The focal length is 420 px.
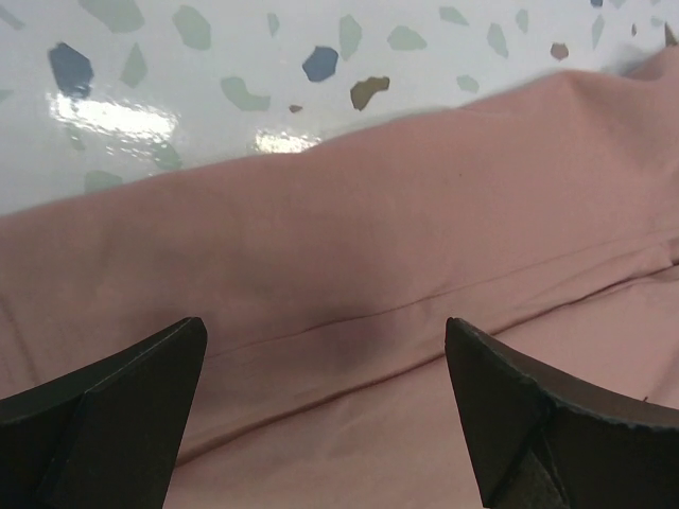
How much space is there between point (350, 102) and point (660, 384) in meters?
0.245

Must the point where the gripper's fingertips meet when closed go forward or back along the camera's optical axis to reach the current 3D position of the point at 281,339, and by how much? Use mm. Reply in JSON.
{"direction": "forward", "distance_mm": 19}

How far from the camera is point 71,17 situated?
13.9 cm

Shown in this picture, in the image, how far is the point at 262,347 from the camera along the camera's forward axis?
0.541 feet

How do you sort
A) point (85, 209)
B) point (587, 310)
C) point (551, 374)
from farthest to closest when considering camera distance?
1. point (587, 310)
2. point (85, 209)
3. point (551, 374)

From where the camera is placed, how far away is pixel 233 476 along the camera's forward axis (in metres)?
0.160

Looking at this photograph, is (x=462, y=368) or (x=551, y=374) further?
(x=462, y=368)

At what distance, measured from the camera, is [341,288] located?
0.566 ft

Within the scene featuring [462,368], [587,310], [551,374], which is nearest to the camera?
[551,374]

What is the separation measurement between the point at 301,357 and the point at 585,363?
16.0 cm

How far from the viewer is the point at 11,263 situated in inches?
5.67

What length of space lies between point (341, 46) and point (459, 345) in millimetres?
124

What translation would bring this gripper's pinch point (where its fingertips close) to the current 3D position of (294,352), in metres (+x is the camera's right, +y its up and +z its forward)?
(-0.013, -0.014, 0.020)

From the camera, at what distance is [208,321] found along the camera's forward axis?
0.526ft

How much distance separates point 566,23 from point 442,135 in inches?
3.26

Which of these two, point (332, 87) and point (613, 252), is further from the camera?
point (613, 252)

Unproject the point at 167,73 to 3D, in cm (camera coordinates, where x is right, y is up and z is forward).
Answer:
(-6.5, 6.7, 14.9)

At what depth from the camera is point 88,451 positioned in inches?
3.13

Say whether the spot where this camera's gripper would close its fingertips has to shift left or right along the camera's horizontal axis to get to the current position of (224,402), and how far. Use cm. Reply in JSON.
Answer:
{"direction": "left", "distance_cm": 4.0}

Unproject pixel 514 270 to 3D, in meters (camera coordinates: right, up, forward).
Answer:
(0.083, -0.006, 0.205)

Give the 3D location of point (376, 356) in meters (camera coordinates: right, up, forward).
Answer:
(0.013, -0.042, 0.178)

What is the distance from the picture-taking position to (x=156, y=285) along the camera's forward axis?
0.156m

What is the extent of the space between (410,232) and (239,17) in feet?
0.358

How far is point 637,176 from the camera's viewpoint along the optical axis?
21.7 cm

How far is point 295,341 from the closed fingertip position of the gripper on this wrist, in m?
0.026

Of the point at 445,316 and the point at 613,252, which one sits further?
the point at 613,252

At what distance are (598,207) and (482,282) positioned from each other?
7.7 centimetres
